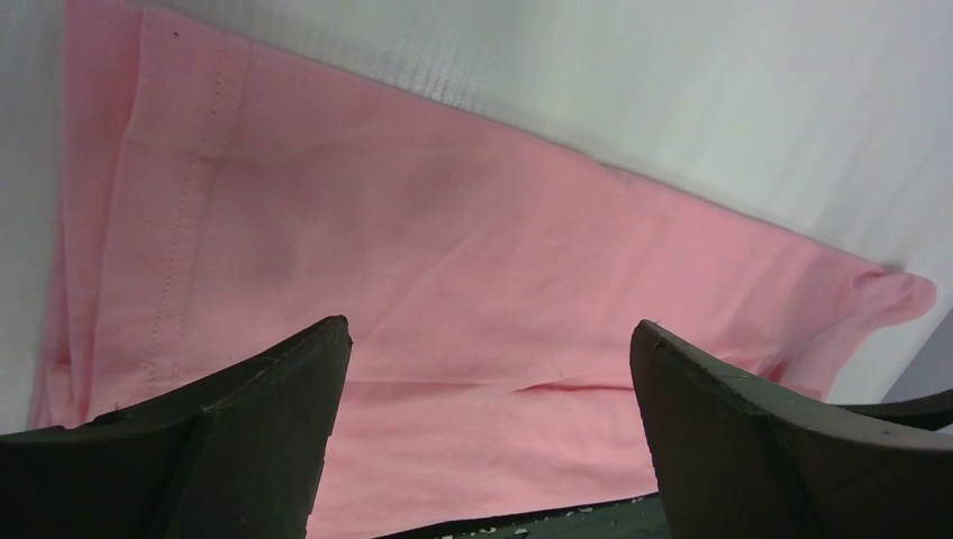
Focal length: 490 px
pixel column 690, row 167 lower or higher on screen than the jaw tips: higher
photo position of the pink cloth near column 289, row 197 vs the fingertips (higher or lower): higher
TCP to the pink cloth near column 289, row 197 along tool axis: 3.7 centimetres
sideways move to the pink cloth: 6.3 centimetres left
